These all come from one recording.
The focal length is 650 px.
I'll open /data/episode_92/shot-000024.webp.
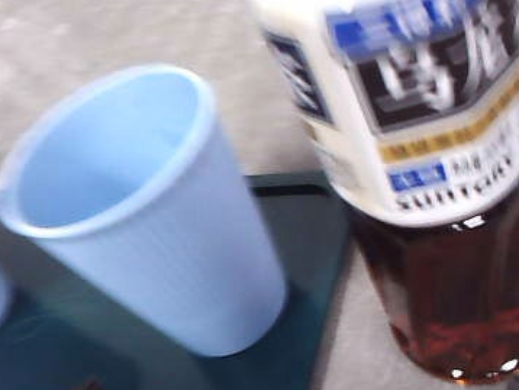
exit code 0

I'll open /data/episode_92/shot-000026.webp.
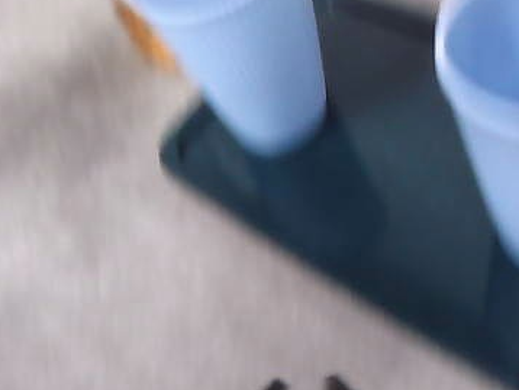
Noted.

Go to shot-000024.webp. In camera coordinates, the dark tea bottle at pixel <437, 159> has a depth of 157 mm.
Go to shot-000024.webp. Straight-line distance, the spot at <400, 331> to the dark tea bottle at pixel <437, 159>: 103 mm.
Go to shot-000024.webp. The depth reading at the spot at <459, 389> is 241 mm.
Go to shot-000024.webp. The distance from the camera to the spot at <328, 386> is 263 mm.
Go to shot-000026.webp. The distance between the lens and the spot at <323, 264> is 313 mm.
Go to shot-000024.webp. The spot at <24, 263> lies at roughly 389 mm from the camera.
